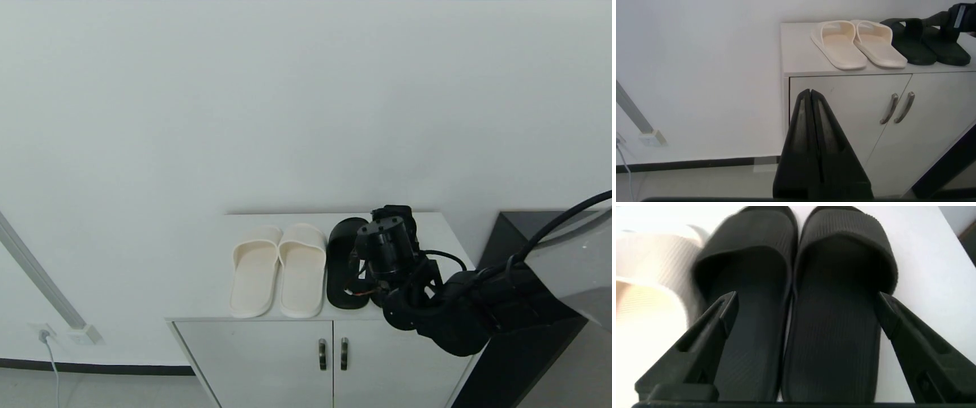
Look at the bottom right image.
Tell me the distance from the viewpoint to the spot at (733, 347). Around 7.2 in
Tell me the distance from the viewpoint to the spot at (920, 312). Around 8.4 in
